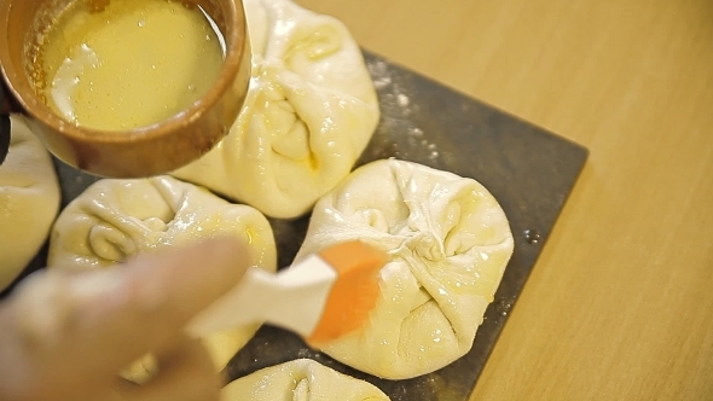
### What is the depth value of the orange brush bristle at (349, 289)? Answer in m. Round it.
0.41 metres

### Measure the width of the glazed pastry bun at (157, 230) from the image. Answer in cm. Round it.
11 centimetres

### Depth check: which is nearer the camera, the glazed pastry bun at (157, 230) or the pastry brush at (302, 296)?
The pastry brush

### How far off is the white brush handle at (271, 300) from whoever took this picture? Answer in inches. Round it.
16 inches

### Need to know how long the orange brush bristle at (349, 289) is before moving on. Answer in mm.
40 millimetres

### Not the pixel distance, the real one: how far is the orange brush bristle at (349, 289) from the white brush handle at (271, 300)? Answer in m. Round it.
0.03 metres

